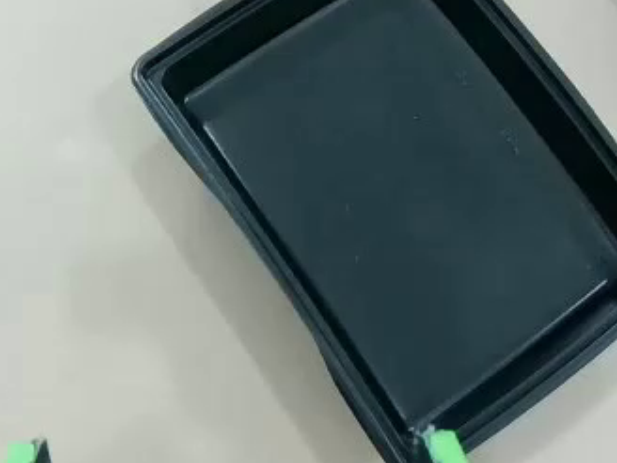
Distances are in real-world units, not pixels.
The distance from the spot at pixel (527, 72) to the spot at pixel (160, 34) is 15.6 cm.
Between the spot at pixel (352, 371) and the spot at pixel (149, 206), the one closer to the camera is the spot at pixel (352, 371).
The direct distance between the spot at pixel (352, 371) and the spot at pixel (497, 305) works out to 6.8 cm.
The straight-line distance between the spot at pixel (66, 433) and the spot at pixel (149, 206) is 9.9 cm.
The camera's distance to the spot at pixel (497, 305) comes out to 25.8 cm.
